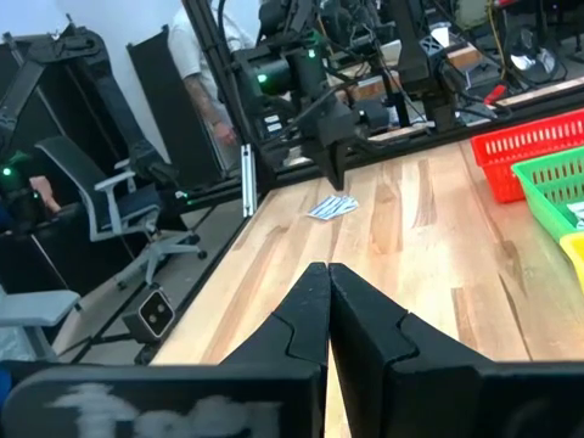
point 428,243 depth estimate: 444 mm
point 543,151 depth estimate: 491 mm
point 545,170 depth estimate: 407 mm
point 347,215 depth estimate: 588 mm
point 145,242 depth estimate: 3373 mm
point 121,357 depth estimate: 2117 mm
